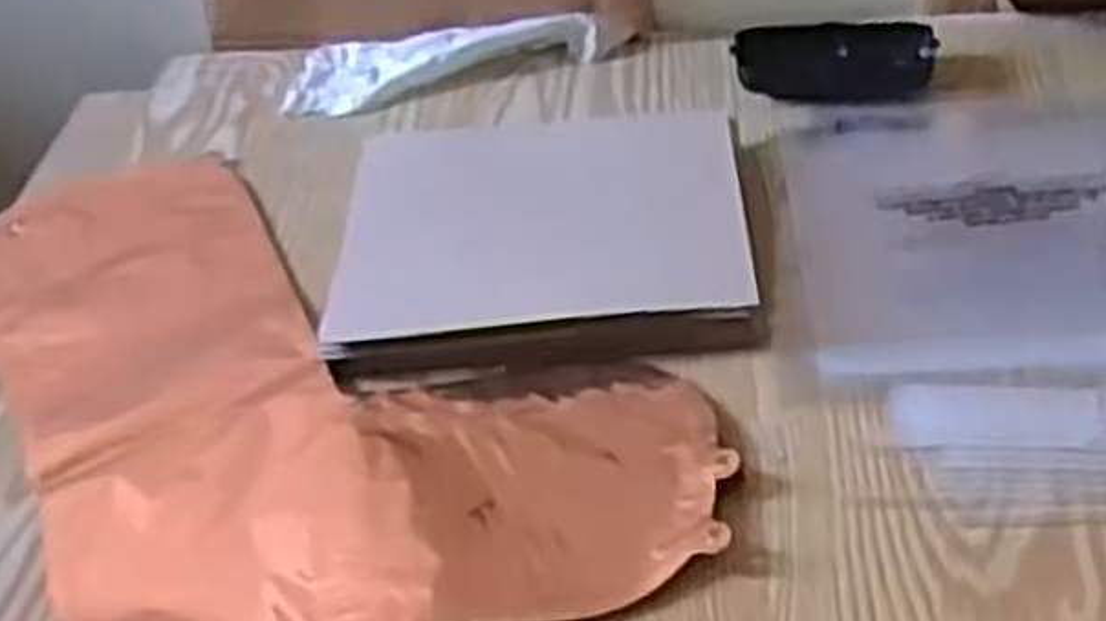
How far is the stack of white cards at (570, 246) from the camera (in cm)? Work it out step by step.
Edge pixels: (327, 291), (757, 254)
Actual size ≈ 20.4 cm
Apparent size = √((757 − 327)² + (291 − 254)²) = 432 px
Focal length ≈ 1460 px
Distance = focal length × actual size / apparent size = 1460 × 20.4 / 432 = 68.9 cm
